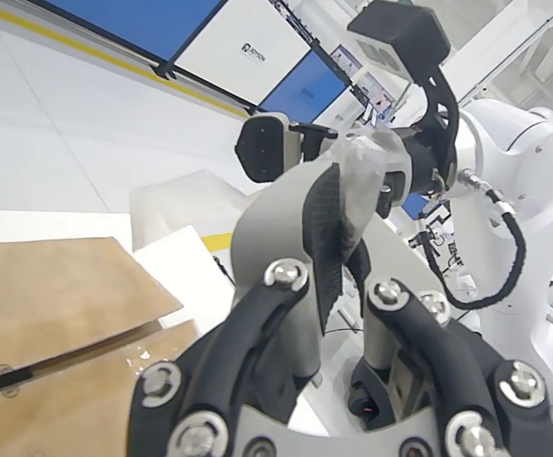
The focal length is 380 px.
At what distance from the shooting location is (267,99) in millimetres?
4145

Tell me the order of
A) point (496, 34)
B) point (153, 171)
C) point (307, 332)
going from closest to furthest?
point (307, 332) < point (153, 171) < point (496, 34)

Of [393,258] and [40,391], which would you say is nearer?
[393,258]

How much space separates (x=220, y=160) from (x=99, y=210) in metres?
1.291

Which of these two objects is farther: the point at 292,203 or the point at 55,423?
the point at 55,423

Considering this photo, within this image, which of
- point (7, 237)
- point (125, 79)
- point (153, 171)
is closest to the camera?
point (7, 237)

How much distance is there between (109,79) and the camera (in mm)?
2374

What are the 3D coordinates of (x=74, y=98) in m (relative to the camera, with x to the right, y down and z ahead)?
(-1.020, -0.657, 1.981)

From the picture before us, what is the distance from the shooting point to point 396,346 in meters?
0.082

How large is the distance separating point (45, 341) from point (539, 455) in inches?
12.07

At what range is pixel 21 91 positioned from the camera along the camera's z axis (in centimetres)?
172.5

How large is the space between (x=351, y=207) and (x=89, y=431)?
0.264m

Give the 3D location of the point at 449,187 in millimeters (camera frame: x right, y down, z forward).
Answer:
(135, -31, 274)

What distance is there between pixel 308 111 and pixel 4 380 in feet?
15.958

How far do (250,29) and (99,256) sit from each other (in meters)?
3.220

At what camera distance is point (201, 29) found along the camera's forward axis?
2842mm

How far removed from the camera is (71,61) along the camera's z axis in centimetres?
218.5

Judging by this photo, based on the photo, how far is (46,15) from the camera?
221.7 centimetres

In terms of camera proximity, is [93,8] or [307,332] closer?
[307,332]

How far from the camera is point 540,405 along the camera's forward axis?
0.208 feet

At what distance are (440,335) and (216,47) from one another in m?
3.432

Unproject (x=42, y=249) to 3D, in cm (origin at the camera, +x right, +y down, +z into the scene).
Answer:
(-20.1, 1.8, 35.4)

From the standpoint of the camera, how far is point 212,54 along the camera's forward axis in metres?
3.139
